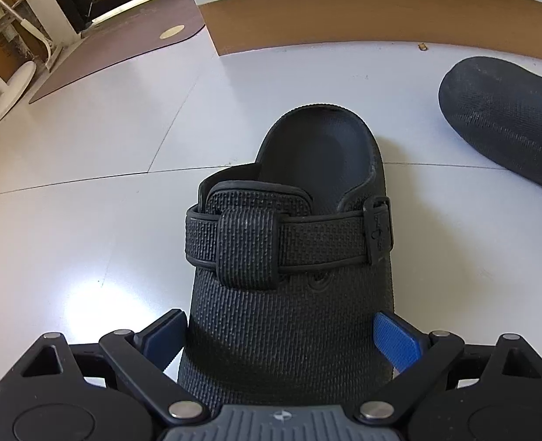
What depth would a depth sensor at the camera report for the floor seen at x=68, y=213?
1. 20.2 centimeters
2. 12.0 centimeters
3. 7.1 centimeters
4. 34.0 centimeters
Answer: 4. 34.0 centimeters
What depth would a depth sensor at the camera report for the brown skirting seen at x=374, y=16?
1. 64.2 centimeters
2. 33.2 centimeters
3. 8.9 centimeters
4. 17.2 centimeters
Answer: 2. 33.2 centimeters
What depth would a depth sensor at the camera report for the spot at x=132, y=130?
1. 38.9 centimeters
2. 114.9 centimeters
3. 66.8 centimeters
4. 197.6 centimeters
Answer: 1. 38.9 centimeters
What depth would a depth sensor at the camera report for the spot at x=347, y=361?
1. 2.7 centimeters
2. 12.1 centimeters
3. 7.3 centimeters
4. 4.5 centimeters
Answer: 2. 12.1 centimeters
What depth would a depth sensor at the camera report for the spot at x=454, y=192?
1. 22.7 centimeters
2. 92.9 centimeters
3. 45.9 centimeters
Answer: 1. 22.7 centimeters
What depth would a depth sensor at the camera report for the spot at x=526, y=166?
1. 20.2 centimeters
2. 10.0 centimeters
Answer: 1. 20.2 centimeters
